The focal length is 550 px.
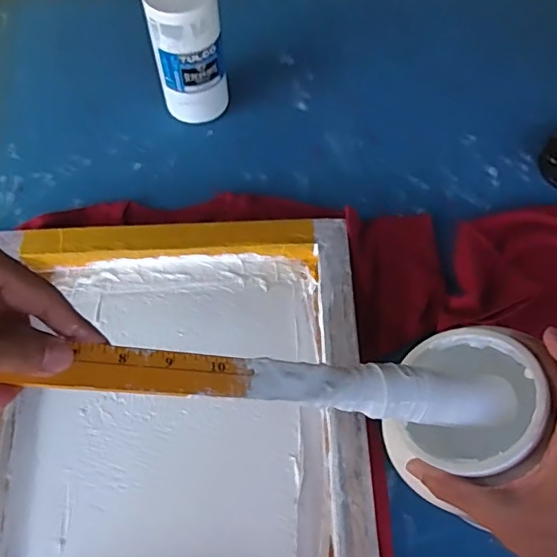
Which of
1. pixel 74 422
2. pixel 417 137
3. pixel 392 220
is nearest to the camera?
pixel 74 422

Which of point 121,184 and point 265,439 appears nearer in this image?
point 265,439

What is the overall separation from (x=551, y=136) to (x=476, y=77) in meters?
0.186

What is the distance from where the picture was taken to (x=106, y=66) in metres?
0.976

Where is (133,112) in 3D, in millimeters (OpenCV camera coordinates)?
(-225, -245, 912)

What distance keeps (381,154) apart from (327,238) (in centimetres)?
21.7

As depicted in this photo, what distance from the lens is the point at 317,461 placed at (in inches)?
23.28

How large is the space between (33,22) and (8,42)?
6.1 centimetres

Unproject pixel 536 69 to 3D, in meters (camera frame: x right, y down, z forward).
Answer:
(0.426, -0.329, 0.980)

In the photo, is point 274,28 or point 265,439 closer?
point 265,439

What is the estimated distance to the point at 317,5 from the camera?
1039mm

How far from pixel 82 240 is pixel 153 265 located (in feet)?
0.317

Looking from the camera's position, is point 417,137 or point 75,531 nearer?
point 75,531

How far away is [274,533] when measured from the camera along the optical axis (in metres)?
0.545

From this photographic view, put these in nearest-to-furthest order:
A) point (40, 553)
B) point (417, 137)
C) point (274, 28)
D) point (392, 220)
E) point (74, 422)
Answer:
point (40, 553) < point (74, 422) < point (392, 220) < point (417, 137) < point (274, 28)

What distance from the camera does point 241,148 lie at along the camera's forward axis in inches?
33.97

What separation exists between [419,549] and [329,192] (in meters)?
0.492

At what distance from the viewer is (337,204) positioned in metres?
0.791

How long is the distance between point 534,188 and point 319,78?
1.238ft

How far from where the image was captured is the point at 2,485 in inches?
23.05

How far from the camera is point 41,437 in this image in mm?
611

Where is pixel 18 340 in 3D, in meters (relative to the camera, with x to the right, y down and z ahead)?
(-0.126, 0.032, 0.263)

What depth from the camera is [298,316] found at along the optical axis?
69.4 cm
